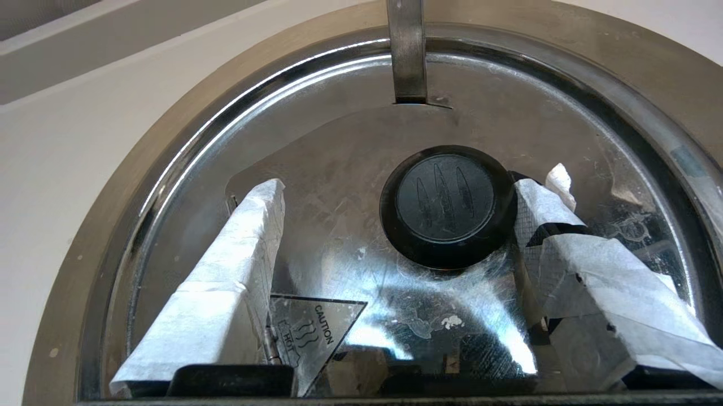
Q1. Need the closer of the black knob @ (x=449, y=206) and the spot at pixel (x=533, y=211) to the camera.
A1. It's the spot at pixel (x=533, y=211).

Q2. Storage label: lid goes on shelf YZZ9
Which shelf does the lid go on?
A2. The lid goes on shelf YZZ9.

Q3. The spot at pixel (x=304, y=60) from the black knob @ (x=449, y=206), distance, in cm?
A3. I'd say 12.8 centimeters.

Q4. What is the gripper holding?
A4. Nothing visible

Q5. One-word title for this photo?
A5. Lid

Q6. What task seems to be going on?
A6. Reaching for a metal lid's knob

